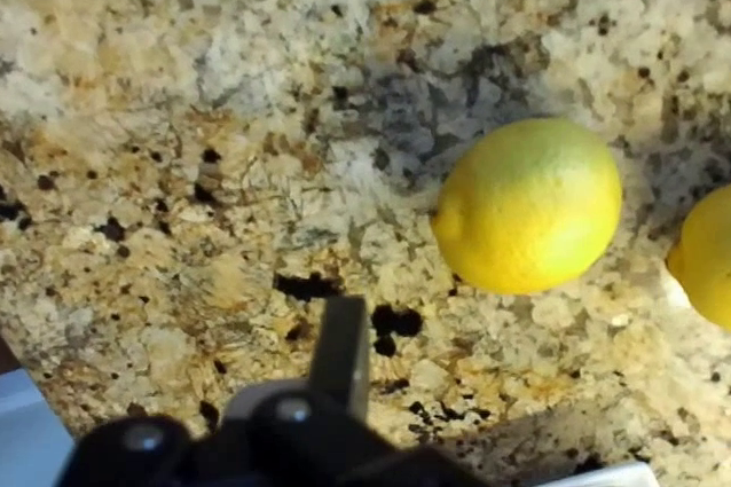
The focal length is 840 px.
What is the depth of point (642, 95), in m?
0.318
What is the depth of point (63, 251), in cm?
36.8
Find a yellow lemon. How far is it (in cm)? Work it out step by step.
Location: (526, 215)
Edge pixels: (436, 241), (617, 172)
Apparent span = √((617 − 436)² + (241 − 172)²) = 194 px
Actual span ≈ 6.7 cm
Distance = focal length × actual span / apparent span = 840 × 6.7 / 194 = 29.0 cm
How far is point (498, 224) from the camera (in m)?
0.279
